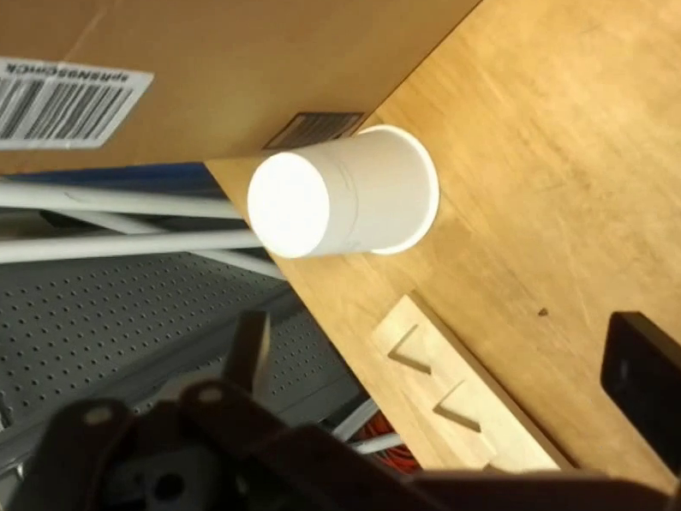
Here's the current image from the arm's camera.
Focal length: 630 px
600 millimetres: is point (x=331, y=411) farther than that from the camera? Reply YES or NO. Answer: YES
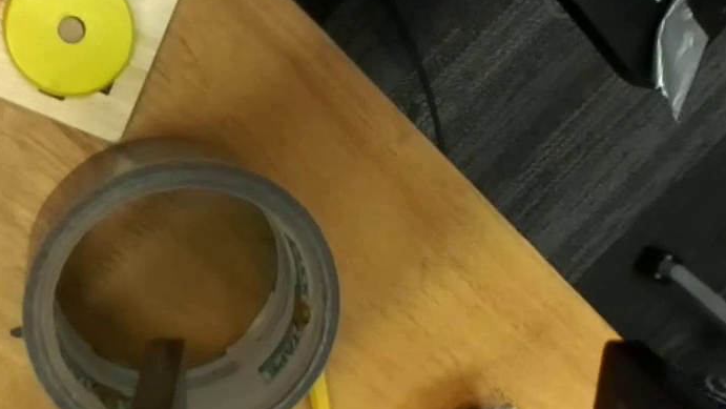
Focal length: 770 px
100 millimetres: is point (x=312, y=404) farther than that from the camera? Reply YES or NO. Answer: YES
